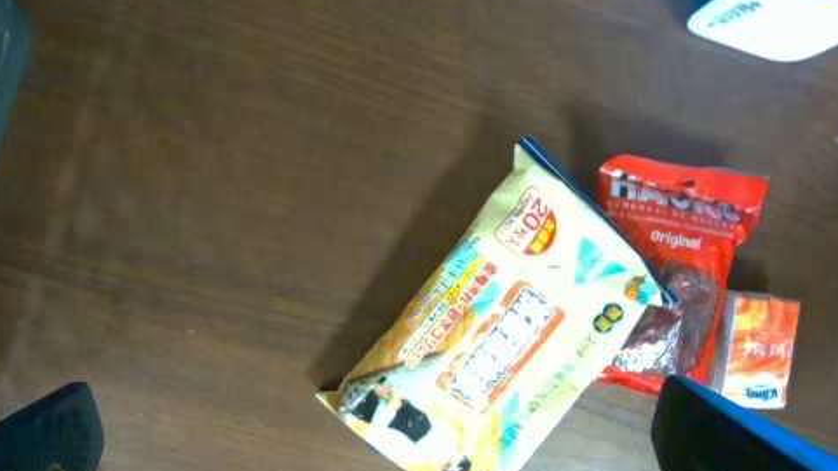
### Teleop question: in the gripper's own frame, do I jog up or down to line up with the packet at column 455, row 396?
Down

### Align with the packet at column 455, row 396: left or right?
Right!

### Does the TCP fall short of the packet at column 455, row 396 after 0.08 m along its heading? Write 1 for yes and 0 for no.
1

